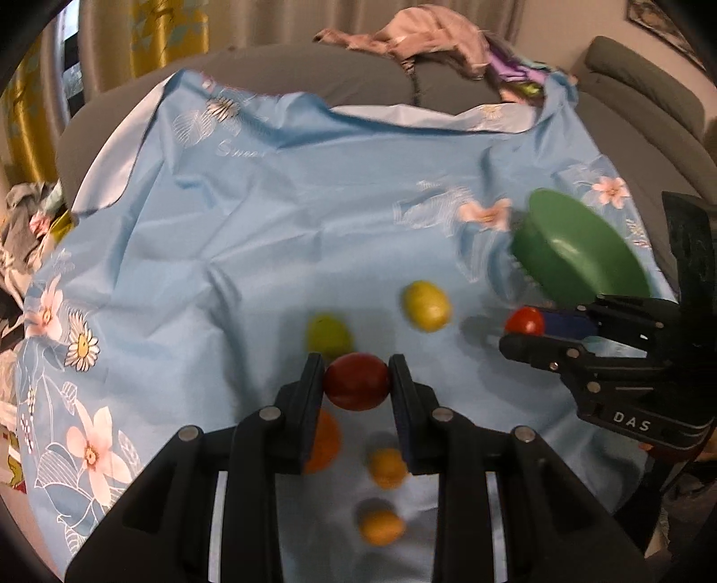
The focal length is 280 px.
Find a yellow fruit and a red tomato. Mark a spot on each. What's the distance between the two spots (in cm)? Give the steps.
Yellow fruit: at (426, 304), depth ≈ 21.3 cm
Red tomato: at (357, 379), depth ≈ 10.5 cm
Difference in the image plane ≈ 6.0 cm
Depth difference = 21.3 − 10.5 = 10.8 cm
Distance = √(difference in the image plane² + depth difference²) = √(6.0² + 10.8²) = 12.4 cm
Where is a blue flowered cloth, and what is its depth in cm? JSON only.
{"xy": [235, 215], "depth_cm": 26.1}
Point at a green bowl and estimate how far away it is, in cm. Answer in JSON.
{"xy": [566, 247], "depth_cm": 31.5}
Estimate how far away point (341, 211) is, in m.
0.273
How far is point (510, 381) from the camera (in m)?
0.199
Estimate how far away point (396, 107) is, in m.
0.461
